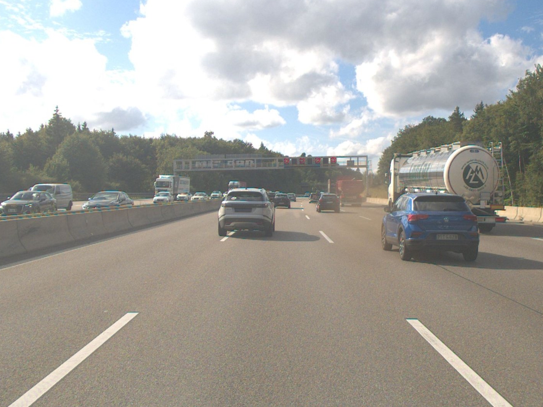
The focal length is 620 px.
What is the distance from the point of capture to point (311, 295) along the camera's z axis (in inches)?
371

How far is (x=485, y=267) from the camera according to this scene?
13142 mm

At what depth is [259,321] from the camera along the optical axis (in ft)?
24.7

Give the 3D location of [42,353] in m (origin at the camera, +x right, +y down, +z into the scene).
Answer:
(-2.15, 1.34, 5.96)

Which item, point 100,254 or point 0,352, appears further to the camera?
point 100,254

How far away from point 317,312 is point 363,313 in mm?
597

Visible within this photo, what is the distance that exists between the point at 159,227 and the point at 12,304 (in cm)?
1771

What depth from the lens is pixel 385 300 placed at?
29.4ft

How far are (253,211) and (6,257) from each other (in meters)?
7.96

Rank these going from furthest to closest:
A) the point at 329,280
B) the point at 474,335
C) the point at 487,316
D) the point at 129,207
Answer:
the point at 129,207, the point at 329,280, the point at 487,316, the point at 474,335

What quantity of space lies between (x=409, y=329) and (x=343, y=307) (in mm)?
1456

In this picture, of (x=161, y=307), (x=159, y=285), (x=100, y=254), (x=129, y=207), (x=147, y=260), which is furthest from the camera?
(x=129, y=207)

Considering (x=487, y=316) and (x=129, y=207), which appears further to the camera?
(x=129, y=207)

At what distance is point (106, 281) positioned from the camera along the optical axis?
35.4 feet

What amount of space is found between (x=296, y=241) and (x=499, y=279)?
30.2 ft

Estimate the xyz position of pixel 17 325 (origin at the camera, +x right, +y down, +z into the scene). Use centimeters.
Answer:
(-288, 132, 720)

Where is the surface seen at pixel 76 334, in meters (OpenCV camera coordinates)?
(-2.11, 1.35, 6.81)

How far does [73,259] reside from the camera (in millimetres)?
14134

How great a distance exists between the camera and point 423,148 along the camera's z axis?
108ft

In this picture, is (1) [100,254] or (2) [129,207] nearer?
(1) [100,254]

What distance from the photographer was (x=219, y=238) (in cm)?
2069

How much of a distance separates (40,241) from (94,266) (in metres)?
4.23

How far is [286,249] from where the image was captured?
1694cm
